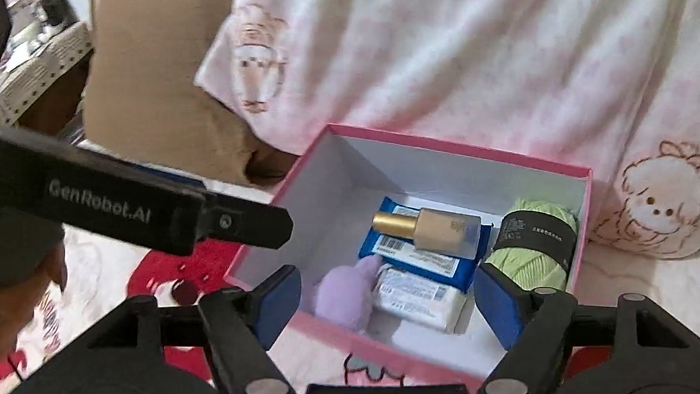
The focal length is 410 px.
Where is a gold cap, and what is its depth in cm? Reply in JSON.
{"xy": [395, 223], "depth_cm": 41.1}
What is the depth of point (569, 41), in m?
0.301
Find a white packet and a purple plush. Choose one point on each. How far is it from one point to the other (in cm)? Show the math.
White packet: pixel (419, 296), depth ~ 37.7 cm
Purple plush: pixel (345, 290), depth ~ 37.3 cm
Offset across the image ~ 7.0 cm
Depth offset = 37.7 - 37.3 = 0.4 cm
Total distance = sqrt(offset across the image**2 + depth offset**2) = sqrt(7.0**2 + 0.4**2) = 7.0 cm
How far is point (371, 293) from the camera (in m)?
0.382
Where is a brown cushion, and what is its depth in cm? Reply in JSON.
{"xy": [163, 76], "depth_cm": 56.0}
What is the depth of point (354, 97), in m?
0.428
